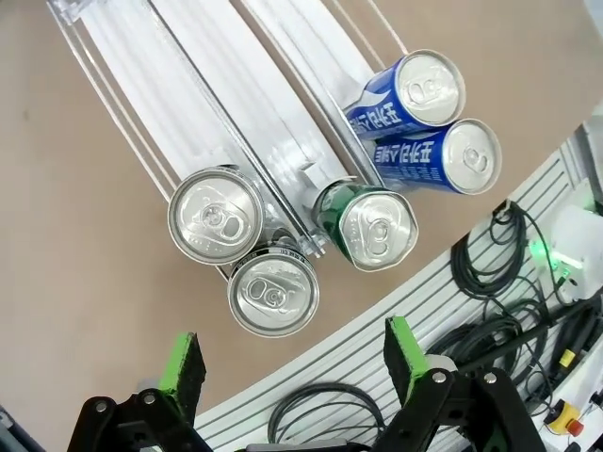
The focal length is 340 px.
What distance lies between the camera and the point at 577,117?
368 mm

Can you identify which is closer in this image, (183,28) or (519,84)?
(183,28)

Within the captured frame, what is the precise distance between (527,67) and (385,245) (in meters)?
0.365

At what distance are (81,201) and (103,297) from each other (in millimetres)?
107

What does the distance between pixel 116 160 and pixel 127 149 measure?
1.7cm

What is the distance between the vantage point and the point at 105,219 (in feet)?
1.027

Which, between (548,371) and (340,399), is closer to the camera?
(340,399)

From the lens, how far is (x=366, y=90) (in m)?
0.242

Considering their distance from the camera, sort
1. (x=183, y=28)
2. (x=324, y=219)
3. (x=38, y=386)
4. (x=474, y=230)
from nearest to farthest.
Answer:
(x=324, y=219)
(x=183, y=28)
(x=38, y=386)
(x=474, y=230)

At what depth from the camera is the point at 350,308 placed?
1.201 ft

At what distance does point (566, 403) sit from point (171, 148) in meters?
0.950

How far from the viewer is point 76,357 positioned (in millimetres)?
336

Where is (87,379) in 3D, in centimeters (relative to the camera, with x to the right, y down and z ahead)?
(-26.7, 18.9, 34.3)

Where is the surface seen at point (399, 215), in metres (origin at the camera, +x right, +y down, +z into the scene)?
(0.061, -0.009, 0.203)

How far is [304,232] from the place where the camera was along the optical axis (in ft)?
1.093

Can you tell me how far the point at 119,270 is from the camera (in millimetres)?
325

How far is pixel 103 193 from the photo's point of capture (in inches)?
12.12

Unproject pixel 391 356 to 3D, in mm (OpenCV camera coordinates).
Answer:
(37, 52, 129)

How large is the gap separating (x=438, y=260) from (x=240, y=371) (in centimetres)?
36.2

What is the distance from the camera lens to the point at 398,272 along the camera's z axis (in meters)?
0.366

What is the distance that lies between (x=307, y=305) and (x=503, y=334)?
0.556m

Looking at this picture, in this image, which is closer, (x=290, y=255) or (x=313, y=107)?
(x=290, y=255)

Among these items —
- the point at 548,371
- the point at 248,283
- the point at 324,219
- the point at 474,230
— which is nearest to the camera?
the point at 248,283
